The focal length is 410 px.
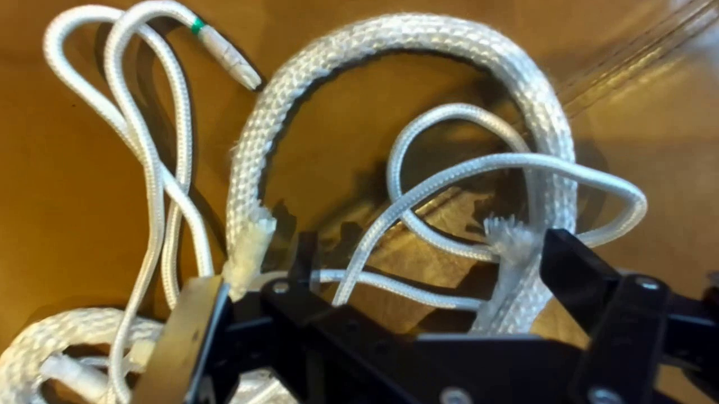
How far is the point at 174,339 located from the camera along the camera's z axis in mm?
93

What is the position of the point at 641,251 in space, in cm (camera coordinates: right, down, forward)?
(12.9, 2.2, 18.8)

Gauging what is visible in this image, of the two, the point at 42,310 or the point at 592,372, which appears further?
the point at 42,310

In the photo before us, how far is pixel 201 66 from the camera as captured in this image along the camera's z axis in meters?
0.185

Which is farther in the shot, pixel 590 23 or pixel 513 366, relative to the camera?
pixel 590 23

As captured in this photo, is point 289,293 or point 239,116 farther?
point 239,116

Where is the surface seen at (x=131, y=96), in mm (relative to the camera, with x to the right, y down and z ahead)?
(-103, -48, 187)

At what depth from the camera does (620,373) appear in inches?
2.95

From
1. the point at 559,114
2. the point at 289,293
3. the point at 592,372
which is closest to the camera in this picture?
the point at 592,372

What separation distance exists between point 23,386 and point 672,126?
335 mm

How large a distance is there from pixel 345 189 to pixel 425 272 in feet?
0.187

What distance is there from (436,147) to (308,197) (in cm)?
6.4

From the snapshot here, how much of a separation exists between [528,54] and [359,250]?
4.40 inches

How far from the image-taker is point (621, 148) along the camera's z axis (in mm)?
181

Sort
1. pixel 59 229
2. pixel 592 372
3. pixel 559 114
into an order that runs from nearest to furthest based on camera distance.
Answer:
pixel 592 372, pixel 559 114, pixel 59 229

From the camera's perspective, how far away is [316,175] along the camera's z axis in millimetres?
193

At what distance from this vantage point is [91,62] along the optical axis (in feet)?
0.612

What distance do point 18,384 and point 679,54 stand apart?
348mm

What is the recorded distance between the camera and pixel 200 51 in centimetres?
18.3

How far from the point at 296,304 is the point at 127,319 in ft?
0.463

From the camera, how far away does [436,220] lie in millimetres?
194

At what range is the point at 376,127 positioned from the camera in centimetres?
18.6

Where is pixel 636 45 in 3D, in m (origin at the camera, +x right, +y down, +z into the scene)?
(0.116, -0.066, 0.172)
